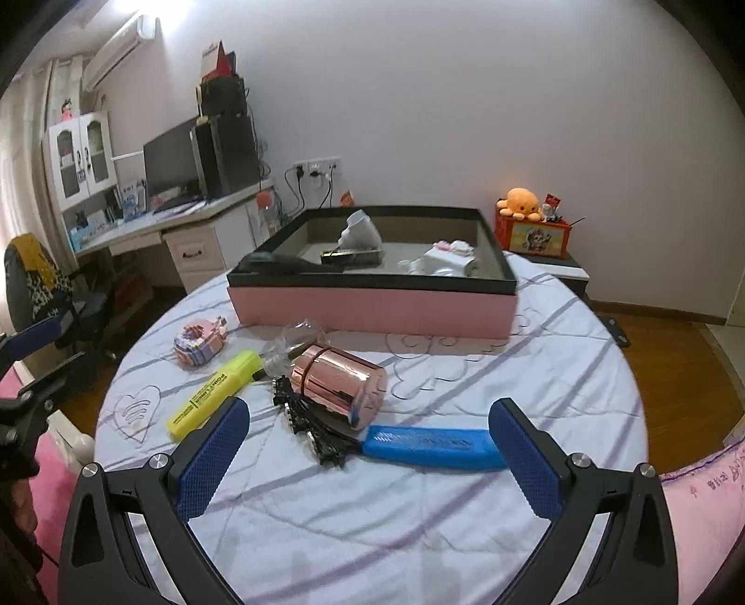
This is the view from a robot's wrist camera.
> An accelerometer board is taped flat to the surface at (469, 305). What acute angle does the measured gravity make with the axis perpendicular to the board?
approx. 88 degrees
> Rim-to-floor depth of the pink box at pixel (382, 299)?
approx. 5.1 centimeters
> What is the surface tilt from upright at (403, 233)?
approx. 23 degrees
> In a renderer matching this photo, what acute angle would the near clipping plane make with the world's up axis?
approx. 33 degrees
